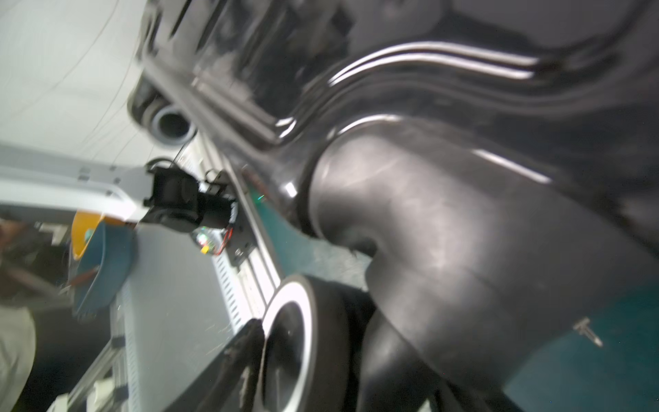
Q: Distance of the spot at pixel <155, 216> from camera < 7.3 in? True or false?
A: false
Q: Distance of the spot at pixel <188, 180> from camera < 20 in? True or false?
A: true
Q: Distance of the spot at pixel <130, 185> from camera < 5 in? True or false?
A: false
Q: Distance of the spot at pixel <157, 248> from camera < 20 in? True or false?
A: false
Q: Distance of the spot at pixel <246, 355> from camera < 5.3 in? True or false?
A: true
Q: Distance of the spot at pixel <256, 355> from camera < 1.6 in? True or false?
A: false
